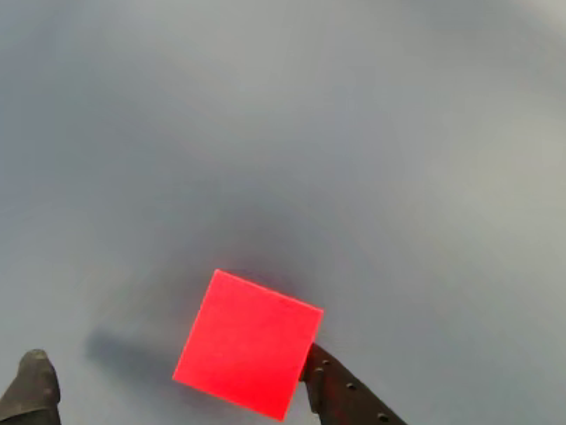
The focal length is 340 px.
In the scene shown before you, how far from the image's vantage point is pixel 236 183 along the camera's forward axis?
0.142 meters

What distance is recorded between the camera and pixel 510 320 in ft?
0.508

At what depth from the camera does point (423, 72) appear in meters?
0.169

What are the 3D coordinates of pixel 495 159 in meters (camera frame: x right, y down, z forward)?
(0.091, -0.022, 0.168)

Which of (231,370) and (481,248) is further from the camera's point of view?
(481,248)

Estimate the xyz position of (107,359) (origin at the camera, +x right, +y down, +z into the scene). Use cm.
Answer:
(-6.6, 5.6, 11.8)

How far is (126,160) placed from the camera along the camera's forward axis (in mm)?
134

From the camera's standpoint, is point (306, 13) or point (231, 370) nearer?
point (231, 370)

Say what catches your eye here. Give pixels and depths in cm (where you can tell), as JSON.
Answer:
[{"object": "bench", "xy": [428, 118], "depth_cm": 16.5}, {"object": "red cube", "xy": [250, 344]}]

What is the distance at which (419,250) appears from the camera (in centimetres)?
15.3

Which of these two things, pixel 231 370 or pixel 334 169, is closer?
pixel 231 370

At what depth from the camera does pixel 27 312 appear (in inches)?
4.54

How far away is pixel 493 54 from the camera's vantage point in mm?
178

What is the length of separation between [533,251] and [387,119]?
0.276 feet

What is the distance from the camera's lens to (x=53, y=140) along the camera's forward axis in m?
0.129

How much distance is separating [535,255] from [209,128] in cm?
14.9

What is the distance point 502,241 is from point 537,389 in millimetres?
62

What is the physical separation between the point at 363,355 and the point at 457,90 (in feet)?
0.404
